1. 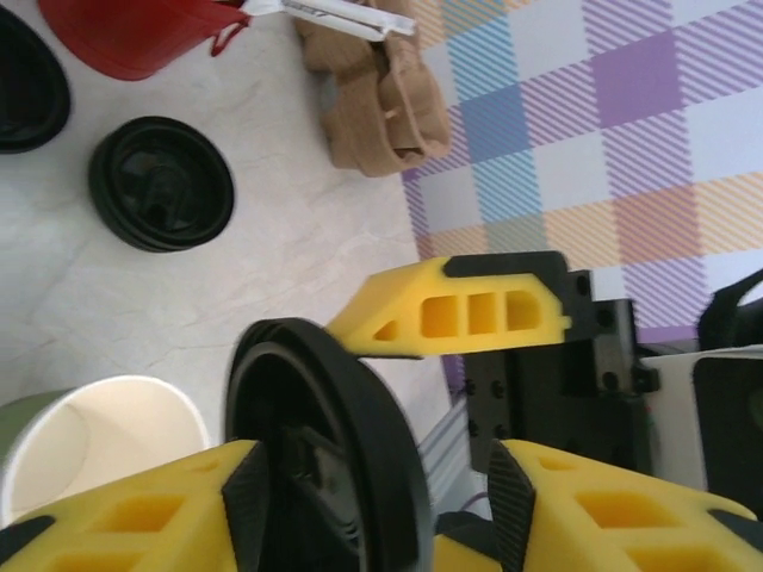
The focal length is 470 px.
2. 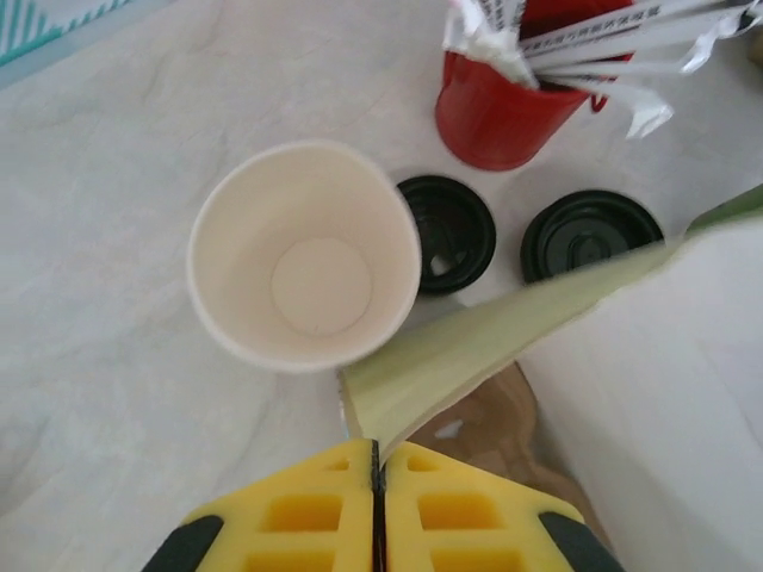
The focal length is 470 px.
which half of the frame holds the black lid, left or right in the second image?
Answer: right
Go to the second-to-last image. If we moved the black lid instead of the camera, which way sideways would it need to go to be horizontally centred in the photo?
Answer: right
